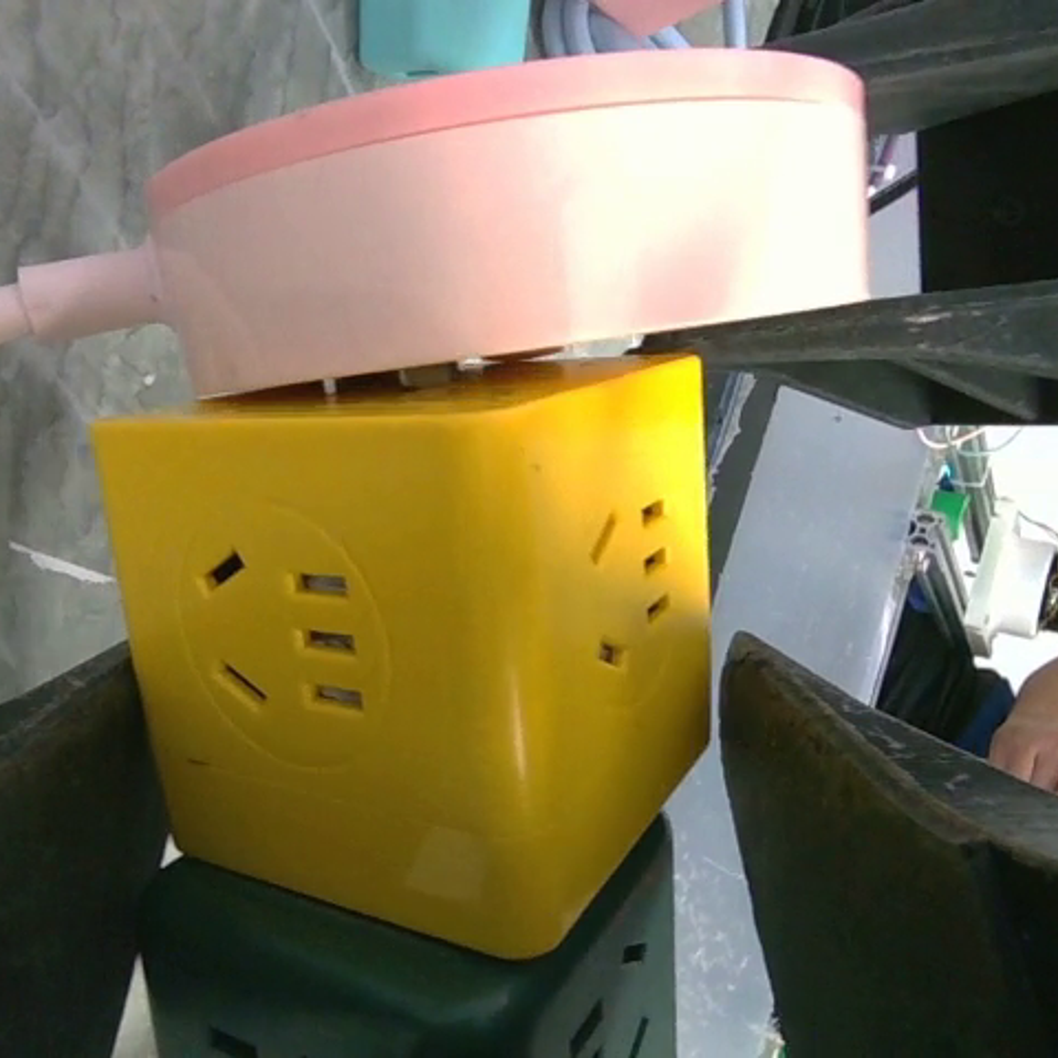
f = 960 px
Input: With scissors working up from the picture's bottom, which of the yellow cube at pixel 413,556 or the pink round socket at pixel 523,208 do they reach first? Answer in JSON.
Output: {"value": "the yellow cube"}
Input: In top-left-origin pixel coordinates, is the y of the yellow cube at pixel 413,556 minus the y of the pink round socket positive or negative? Answer in JSON.
Output: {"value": "positive"}
